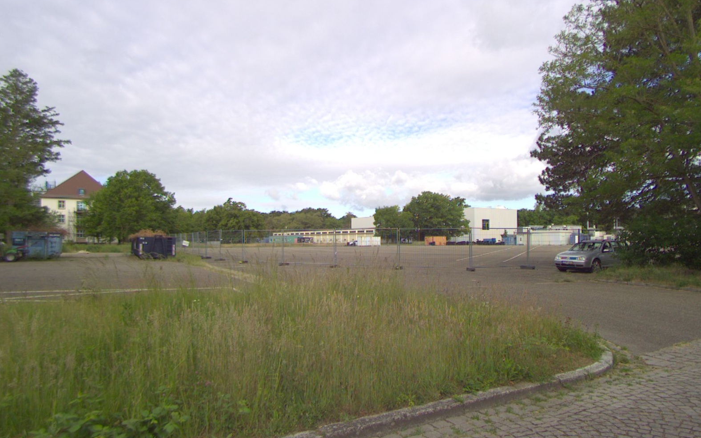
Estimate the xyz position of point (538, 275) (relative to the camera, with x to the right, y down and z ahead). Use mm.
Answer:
(7449, 2148, 17429)

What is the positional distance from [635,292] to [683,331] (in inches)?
206

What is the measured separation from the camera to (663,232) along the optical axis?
1633 centimetres

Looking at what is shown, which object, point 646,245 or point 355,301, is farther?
point 646,245

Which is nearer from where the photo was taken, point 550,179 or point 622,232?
point 622,232

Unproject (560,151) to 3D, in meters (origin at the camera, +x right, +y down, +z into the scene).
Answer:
(11.46, -3.53, 24.14)

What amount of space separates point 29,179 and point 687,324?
34077 mm

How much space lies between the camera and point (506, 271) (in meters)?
18.9

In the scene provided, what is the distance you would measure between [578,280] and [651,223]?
369 cm

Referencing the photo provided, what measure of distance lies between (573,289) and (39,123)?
296 ft

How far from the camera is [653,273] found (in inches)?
592

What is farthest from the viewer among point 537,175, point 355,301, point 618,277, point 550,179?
point 537,175

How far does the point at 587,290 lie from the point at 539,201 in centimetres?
1366

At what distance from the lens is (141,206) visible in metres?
73.0

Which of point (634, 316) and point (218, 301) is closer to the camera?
point (218, 301)

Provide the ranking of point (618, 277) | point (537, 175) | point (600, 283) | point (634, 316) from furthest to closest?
point (537, 175), point (618, 277), point (600, 283), point (634, 316)

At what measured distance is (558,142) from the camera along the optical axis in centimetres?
2377

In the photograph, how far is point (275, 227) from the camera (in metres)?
25.5

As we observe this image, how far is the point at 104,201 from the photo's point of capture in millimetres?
70609

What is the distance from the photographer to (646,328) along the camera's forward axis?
25.0 feet

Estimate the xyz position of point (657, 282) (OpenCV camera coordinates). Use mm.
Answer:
(10048, 2000, 14436)

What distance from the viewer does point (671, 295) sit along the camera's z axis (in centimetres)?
1149

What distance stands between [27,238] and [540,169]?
102ft
